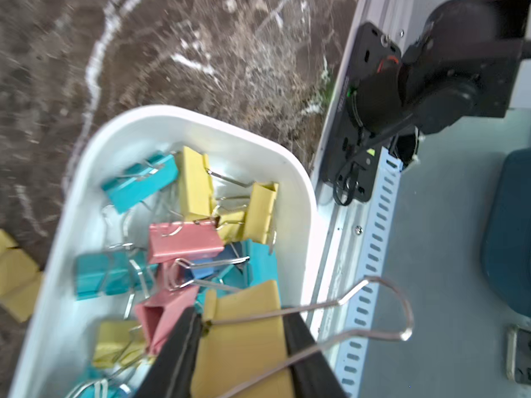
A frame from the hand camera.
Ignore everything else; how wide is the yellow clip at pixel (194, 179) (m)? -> about 0.026 meters
